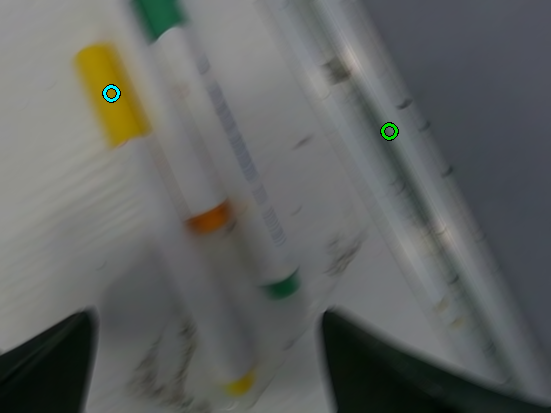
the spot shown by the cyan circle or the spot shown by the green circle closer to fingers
The closer one is the spot shown by the cyan circle.

